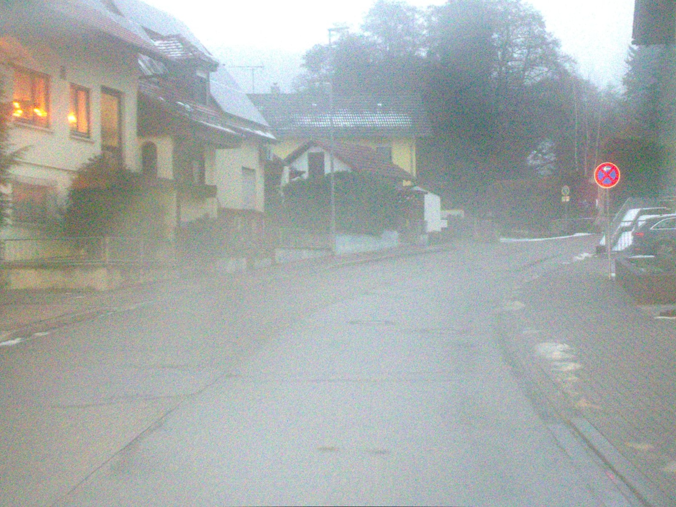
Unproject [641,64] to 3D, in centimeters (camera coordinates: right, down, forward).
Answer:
(703, -436, 3353)

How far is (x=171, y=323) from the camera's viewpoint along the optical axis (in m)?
21.9

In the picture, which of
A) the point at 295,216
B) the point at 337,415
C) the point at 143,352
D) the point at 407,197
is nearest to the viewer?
the point at 337,415

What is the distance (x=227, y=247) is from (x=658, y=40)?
42.9 feet

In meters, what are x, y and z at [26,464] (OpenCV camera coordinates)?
(-2.05, 1.38, 9.53)

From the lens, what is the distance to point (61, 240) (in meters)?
34.1

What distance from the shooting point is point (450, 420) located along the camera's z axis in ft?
38.5

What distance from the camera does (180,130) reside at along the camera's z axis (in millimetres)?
39479

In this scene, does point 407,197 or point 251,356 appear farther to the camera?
point 407,197

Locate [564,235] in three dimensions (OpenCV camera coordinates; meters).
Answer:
(5.33, -0.42, 34.11)

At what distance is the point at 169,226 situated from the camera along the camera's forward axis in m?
34.8

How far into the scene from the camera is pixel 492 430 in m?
11.4

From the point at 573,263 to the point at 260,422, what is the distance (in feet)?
75.4

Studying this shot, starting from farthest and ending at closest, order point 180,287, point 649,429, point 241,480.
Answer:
1. point 180,287
2. point 649,429
3. point 241,480

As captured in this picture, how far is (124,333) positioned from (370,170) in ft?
151

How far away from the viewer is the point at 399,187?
191 feet

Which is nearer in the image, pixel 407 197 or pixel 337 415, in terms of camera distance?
pixel 337 415

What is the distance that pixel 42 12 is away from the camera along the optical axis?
33.1 m

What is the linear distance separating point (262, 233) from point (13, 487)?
40118mm

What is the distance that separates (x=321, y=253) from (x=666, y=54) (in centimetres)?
1755

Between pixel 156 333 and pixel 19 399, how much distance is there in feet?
27.4

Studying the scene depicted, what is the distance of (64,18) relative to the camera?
1340 inches
